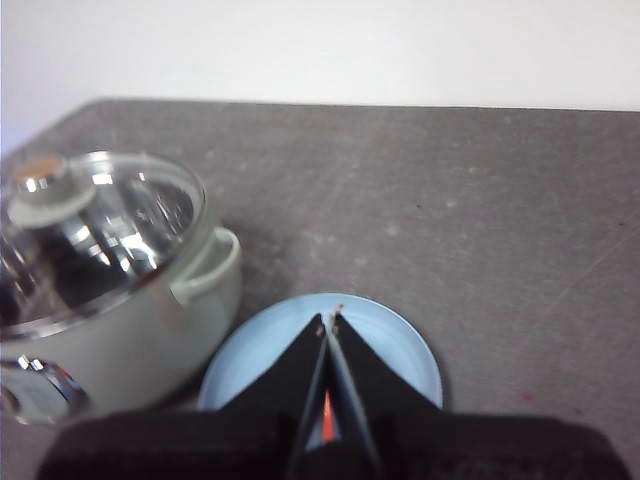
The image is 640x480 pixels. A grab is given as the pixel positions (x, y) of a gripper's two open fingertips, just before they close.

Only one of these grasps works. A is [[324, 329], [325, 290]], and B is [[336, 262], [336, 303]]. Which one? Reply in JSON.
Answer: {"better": "A", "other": "finger_hits_object"}

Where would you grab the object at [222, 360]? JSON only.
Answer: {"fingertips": [[316, 336], [322, 289]]}

